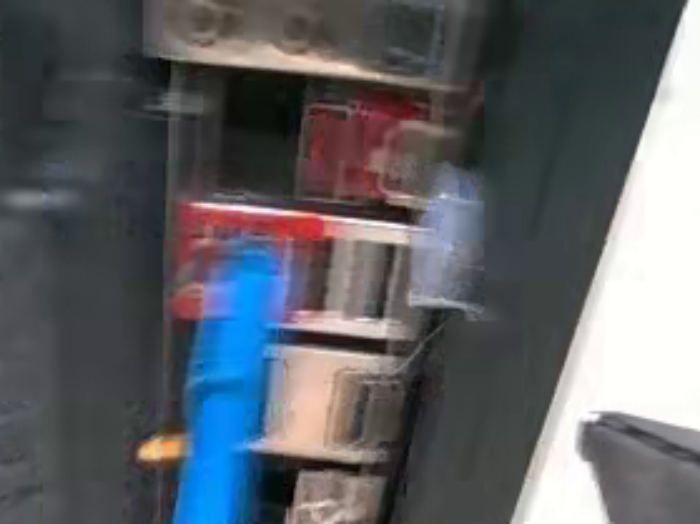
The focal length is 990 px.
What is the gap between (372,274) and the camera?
14.1 cm

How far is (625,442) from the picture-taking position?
0.100m

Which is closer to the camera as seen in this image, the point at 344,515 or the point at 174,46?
the point at 174,46

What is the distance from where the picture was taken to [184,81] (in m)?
0.125

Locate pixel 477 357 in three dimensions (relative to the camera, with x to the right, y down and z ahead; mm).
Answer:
(18, 14, 147)

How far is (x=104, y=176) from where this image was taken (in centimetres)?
13.0

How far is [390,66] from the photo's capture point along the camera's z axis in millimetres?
126

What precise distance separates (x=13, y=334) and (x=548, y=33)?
0.083 m

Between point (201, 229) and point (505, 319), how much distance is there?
4.4cm

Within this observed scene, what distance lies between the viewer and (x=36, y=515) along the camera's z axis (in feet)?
0.528

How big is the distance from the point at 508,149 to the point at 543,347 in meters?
0.031

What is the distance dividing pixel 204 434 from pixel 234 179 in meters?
0.037

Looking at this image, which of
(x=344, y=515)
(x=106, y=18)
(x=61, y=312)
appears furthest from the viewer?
(x=344, y=515)

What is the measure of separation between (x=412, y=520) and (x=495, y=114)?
7.1 centimetres

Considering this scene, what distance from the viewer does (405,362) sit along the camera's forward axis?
0.149 m

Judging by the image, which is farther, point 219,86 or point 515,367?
point 515,367

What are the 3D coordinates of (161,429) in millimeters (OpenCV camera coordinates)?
(-29, 26, 152)

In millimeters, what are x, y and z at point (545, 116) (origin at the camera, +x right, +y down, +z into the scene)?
(23, -17, 129)

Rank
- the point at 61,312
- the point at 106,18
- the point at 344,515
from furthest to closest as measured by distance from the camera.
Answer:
the point at 344,515, the point at 61,312, the point at 106,18

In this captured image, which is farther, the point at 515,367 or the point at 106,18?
the point at 515,367

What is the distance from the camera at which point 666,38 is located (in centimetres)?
12.4

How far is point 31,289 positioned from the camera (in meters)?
0.137
